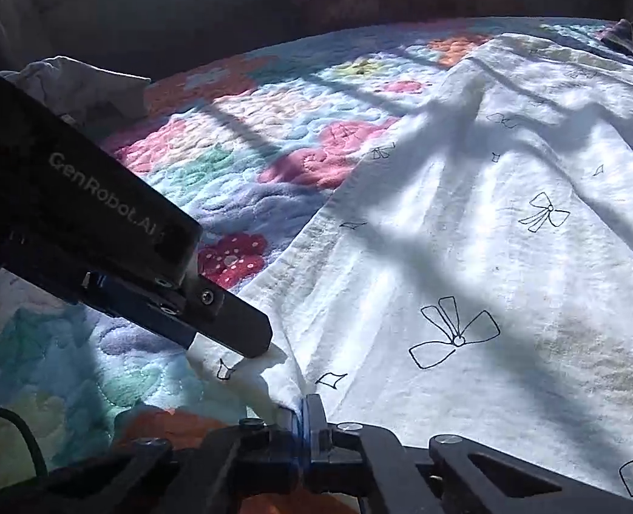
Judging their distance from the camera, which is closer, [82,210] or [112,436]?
[82,210]

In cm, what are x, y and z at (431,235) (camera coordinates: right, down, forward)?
(6.1, -1.2, 23.7)

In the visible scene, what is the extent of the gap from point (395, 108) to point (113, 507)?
1.259ft

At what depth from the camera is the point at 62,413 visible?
193 mm

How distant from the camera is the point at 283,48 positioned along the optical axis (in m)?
0.607

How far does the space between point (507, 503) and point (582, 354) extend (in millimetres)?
127

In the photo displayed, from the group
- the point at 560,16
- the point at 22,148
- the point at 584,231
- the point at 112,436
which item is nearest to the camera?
the point at 22,148

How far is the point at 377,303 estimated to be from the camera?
21.2 centimetres

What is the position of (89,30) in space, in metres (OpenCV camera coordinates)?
(-0.478, -0.507, 0.805)

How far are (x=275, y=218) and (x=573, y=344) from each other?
19.1cm

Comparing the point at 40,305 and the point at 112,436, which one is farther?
the point at 40,305

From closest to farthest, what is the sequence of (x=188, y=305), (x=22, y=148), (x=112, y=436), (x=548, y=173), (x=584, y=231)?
(x=22, y=148)
(x=188, y=305)
(x=112, y=436)
(x=584, y=231)
(x=548, y=173)

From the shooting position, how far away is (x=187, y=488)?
0.216 feet

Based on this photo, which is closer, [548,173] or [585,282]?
[585,282]

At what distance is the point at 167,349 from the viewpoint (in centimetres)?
21.7

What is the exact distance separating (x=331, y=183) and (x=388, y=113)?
117 millimetres

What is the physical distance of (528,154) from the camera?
266 millimetres

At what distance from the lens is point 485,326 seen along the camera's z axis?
7.31 inches

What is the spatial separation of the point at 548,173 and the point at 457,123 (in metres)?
0.098

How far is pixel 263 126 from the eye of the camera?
0.407m

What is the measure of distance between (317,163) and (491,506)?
0.296 m

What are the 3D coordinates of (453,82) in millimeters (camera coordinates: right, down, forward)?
(126, -162, 381)

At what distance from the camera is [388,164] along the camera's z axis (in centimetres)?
30.1
